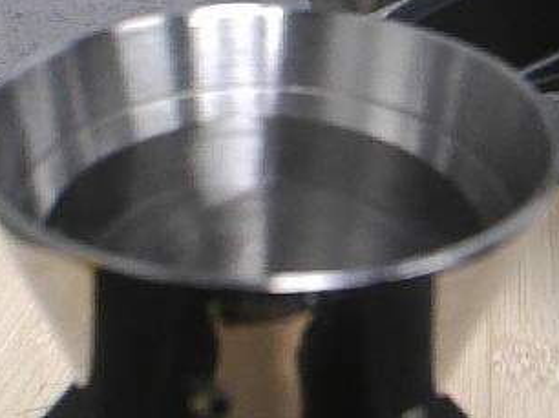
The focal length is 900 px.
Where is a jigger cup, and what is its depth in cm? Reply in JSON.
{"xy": [263, 209], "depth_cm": 10.1}
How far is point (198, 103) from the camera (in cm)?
10.5
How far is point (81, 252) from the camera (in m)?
0.06
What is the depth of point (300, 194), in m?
0.10
